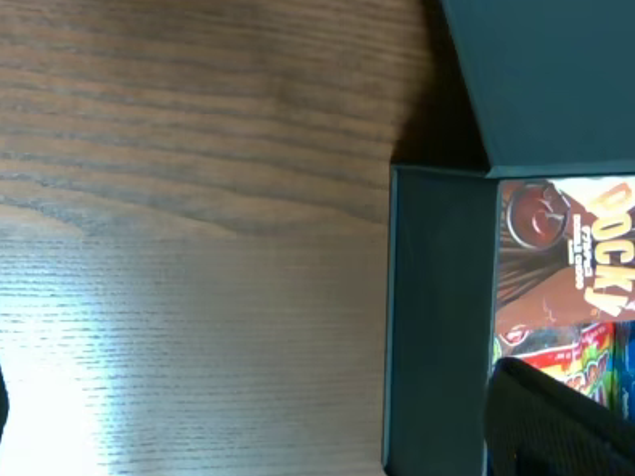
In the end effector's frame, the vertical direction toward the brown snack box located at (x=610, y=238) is down.
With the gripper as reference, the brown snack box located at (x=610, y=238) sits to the right.
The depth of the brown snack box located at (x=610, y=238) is 24.8 cm.
